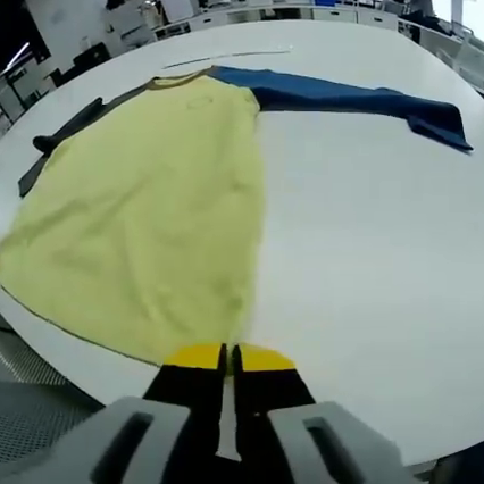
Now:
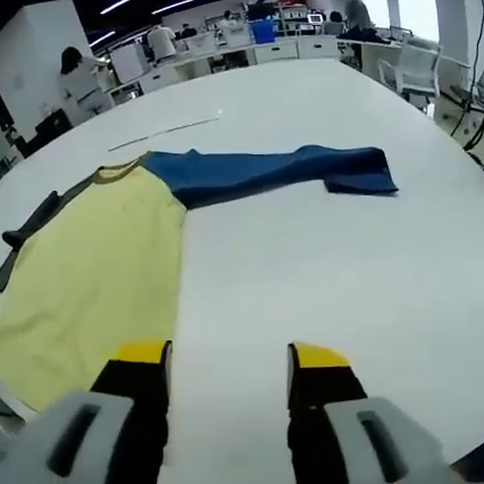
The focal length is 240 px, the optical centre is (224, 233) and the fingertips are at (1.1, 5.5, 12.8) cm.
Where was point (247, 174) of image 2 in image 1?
[329, 93]
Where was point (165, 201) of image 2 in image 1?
[241, 98]
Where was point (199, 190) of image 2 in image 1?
[279, 94]
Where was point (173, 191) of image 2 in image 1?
[251, 88]
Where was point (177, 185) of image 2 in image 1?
[255, 86]
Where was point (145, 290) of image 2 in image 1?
[213, 180]
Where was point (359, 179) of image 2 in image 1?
[438, 128]
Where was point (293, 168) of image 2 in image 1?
[377, 100]
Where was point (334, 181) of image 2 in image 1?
[417, 122]
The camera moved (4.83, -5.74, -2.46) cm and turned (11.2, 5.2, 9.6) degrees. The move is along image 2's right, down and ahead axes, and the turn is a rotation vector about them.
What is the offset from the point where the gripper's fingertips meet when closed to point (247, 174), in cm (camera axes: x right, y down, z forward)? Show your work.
Match in image 1: (329, 93)
Lens distortion: too large to triangulate
Depth by eye ≈ 28.3 cm
Right of the camera = (x - centre x) · depth / focal length = (247 - 224) · 28.3 / 240 = 2.7 cm
Down from the camera = (y - centre y) · depth / focal length = (174 - 233) · 28.3 / 240 = -7.0 cm
From the fingertips = (right, down, depth) - fingertips = (2.7, -7.0, 28.3) - (1.1, 5.5, 12.8) = (1.6, -12.5, 15.5) cm
Would the fingertips close on that exact spot? no
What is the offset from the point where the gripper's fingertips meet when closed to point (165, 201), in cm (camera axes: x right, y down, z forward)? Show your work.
Match in image 1: (241, 98)
Lens distortion: too large to triangulate
Depth by eye ≈ 28.4 cm
Right of the camera ≈ -7.2 cm
Down from the camera ≈ -3.8 cm
From the fingertips = (right, down, depth) - fingertips = (-7.2, -3.8, 28.4) - (1.1, 5.5, 12.8) = (-8.3, -9.3, 15.6) cm
Would the fingertips close on that exact spot? no
